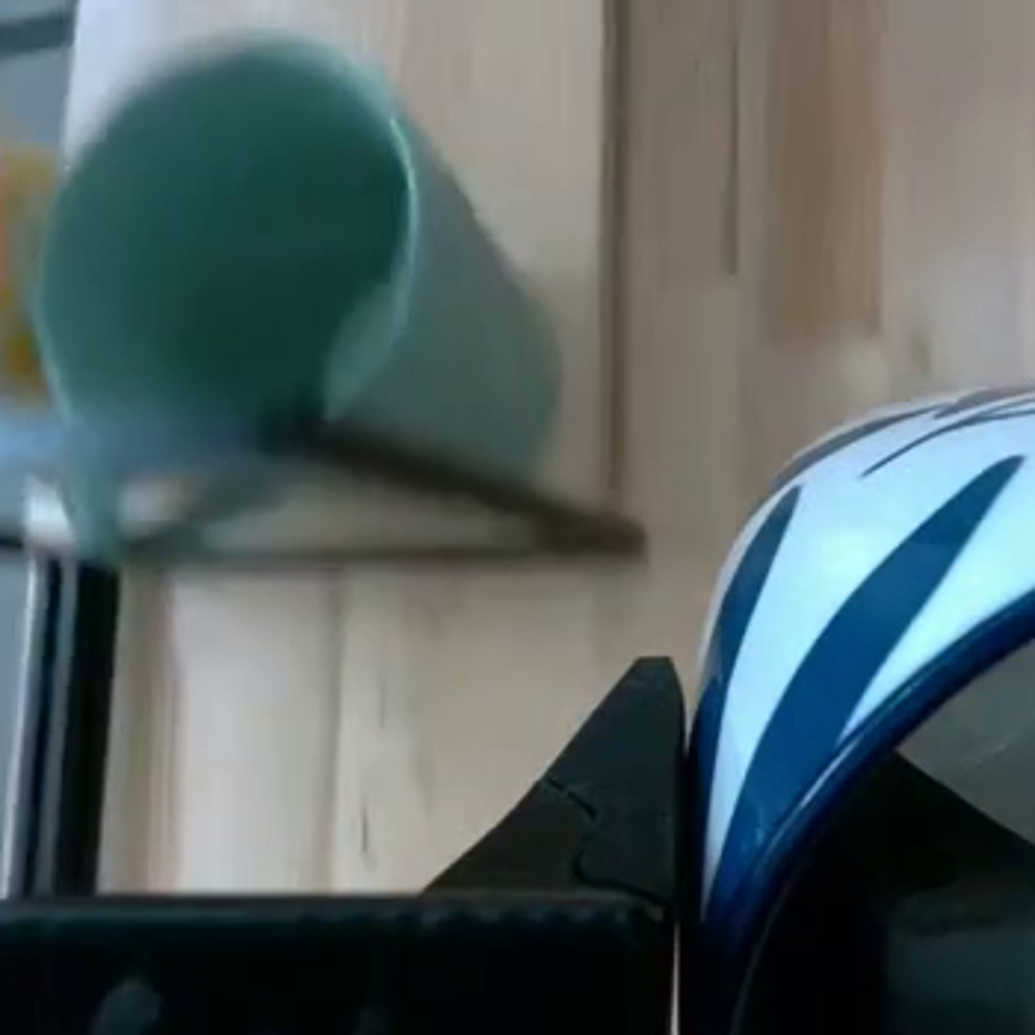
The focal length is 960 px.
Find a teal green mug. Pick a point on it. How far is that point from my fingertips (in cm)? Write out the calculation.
Where the fingertips would meet: pixel (722, 708), depth ≈ 11.0 cm
Teal green mug: pixel (282, 282), depth ≈ 24.5 cm
Ahead = object depth - fingertip depth = 24.5 - 11.0 = 13.5 cm
Right of the fingertips ≈ -10.0 cm
Down from the fingertips ≈ -8.5 cm
Distance = √(ahead² + right² + down²) = √(13.5² + (-10.0)² + (-8.5)²) = 18.8 cm
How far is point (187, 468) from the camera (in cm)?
17.9
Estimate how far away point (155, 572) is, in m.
0.348
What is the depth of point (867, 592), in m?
0.080
